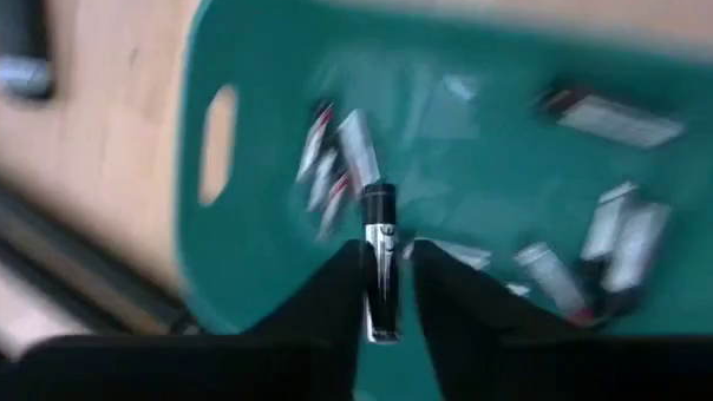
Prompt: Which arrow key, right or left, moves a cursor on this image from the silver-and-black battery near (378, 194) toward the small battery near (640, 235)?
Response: right

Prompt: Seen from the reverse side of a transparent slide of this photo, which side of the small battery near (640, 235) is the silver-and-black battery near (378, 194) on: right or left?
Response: right

